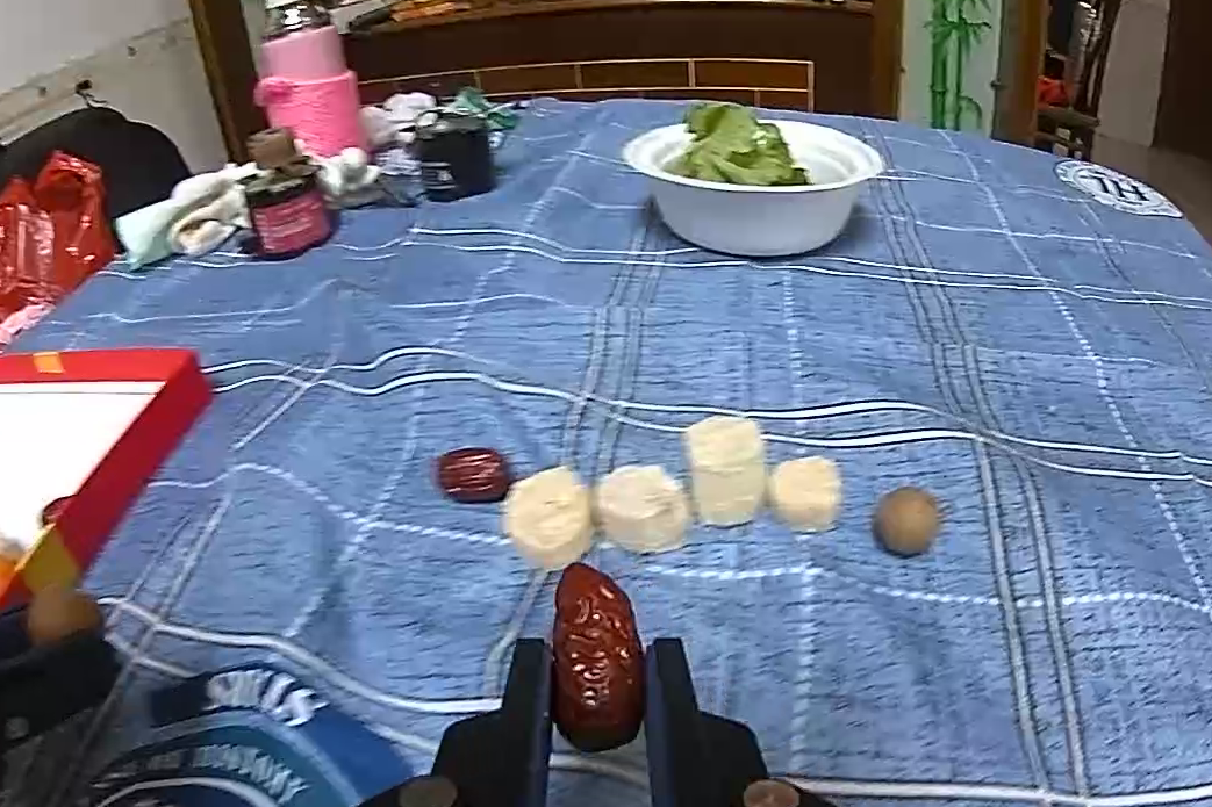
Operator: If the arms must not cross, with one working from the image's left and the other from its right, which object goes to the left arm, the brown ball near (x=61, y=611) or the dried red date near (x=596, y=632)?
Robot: the brown ball
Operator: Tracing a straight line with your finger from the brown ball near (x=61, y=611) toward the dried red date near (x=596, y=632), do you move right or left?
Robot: right
